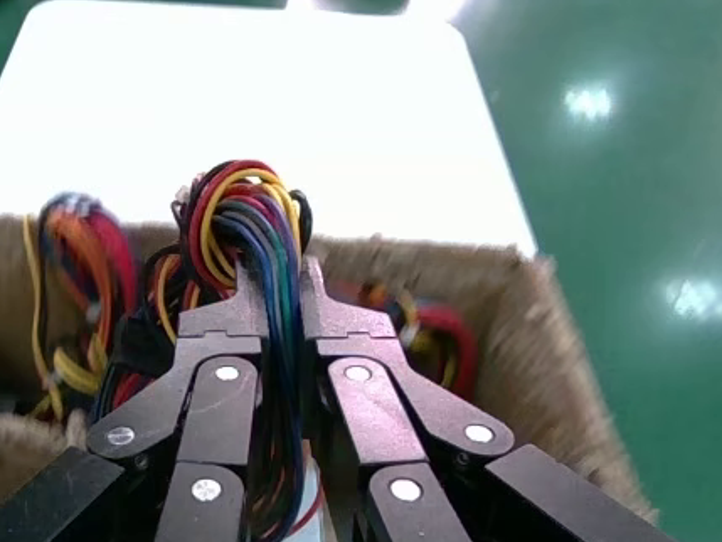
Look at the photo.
The distance between the lens and the point at (483, 21) is 250.4cm.
The image puts the point at (625, 9) at a depth of 267.7cm.
Of the point at (697, 406) and the point at (170, 130), the one farther from the camera is the point at (697, 406).
In camera coordinates, the point at (9, 324) has a depth of 33.4cm.
Between the point at (625, 9) and the point at (584, 436), the distance is 268.8cm.
The depth of the point at (584, 436) is 29.1cm.
